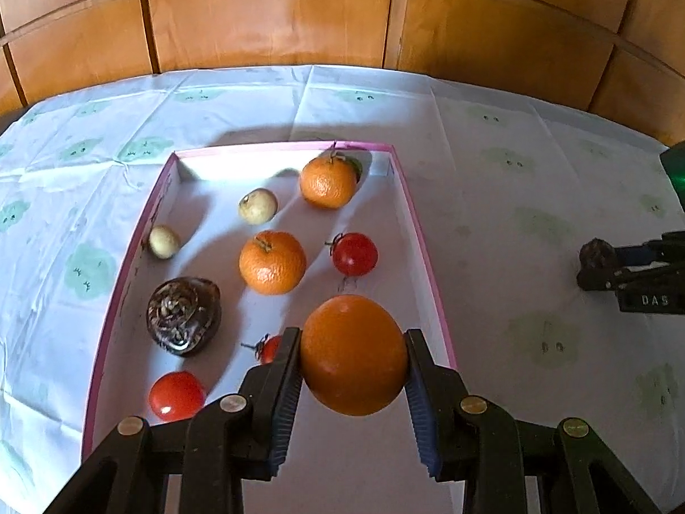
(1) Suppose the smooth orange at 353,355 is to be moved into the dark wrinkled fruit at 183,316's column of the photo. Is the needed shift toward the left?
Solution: Yes
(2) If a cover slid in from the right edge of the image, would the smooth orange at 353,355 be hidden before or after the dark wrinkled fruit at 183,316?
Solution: Before
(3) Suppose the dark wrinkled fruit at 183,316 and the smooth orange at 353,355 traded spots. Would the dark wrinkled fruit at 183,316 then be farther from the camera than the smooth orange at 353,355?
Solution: No
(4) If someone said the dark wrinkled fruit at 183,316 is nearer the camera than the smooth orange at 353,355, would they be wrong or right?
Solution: Wrong
